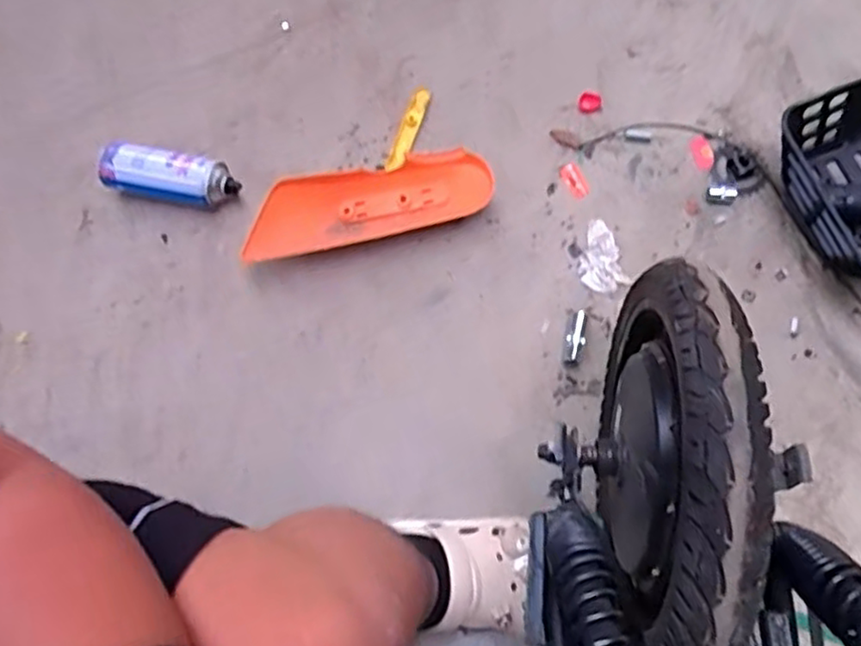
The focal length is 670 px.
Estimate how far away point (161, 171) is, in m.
0.86
